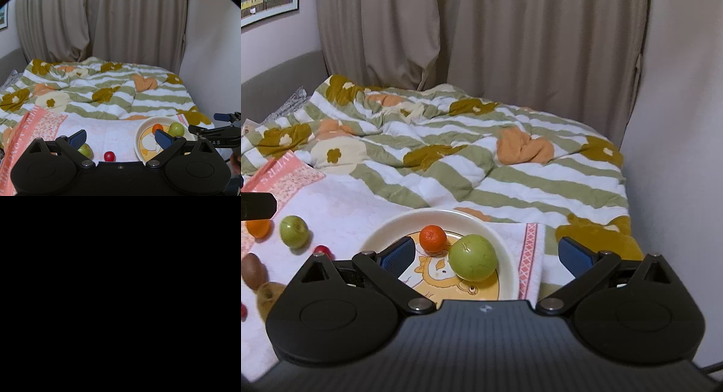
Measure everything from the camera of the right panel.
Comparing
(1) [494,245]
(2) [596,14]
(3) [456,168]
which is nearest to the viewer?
(1) [494,245]

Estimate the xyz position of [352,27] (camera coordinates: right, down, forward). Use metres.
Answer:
(-0.902, -1.082, 1.049)

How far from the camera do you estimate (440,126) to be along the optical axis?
0.925 metres

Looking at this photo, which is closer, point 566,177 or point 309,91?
point 566,177

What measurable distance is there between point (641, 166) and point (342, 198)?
1.061 metres

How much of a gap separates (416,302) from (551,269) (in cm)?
40.2

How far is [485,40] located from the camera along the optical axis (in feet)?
3.564

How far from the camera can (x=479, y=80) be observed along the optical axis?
1274mm

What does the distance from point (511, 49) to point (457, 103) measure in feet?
1.464

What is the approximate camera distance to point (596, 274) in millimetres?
71

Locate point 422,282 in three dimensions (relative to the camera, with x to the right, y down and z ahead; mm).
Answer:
(-76, 118, 250)

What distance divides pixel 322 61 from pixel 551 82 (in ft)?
5.499

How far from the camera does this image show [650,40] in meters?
0.674

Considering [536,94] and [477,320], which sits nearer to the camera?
[477,320]

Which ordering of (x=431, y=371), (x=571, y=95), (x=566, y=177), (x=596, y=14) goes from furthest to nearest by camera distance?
(x=571, y=95) > (x=596, y=14) > (x=566, y=177) > (x=431, y=371)

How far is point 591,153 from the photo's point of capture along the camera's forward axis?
83.3 cm

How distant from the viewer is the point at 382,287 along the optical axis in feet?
0.214

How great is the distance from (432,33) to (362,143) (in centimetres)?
73.9

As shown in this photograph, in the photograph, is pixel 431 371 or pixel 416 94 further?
pixel 416 94

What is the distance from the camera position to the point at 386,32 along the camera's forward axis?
1030 millimetres

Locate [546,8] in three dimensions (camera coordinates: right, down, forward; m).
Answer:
(0.317, -0.903, 0.852)

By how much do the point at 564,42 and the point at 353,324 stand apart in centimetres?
129.3

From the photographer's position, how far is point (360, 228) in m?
0.306
